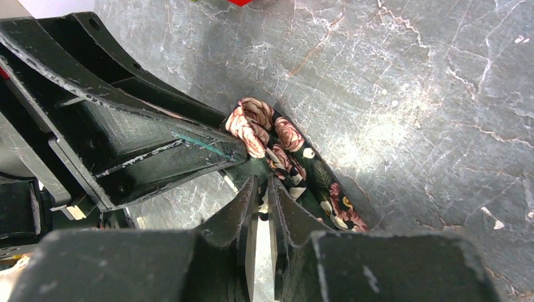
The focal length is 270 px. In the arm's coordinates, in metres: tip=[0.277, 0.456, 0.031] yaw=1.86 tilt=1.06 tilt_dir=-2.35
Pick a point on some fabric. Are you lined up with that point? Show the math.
Fabric: pixel (283, 154)
Spot straight below the gripper: (262, 182)
Offset right in the image ~ 0.008 m
Offset up in the image ~ 0.015 m
Image right, in the arm's axes = (cos(yaw), sin(yaw)) = (cos(1.86), sin(1.86)) = (-0.285, 0.958)
Image up, in the arm's axes = (-sin(yaw), cos(yaw)) = (-0.958, -0.285)
Move = offset right * image right + offset up * image up = 0.008 * (-0.285, 0.958) + 0.015 * (-0.958, -0.285) = (-0.017, 0.003) m
Goal = tip + move = (0.277, 0.456) + (-0.017, 0.003) = (0.260, 0.459) m
Distance to move = sqrt((-0.017)**2 + 0.003**2) = 0.017 m
Lined up (within 0.02 m)? 0.017 < 0.02, so yes
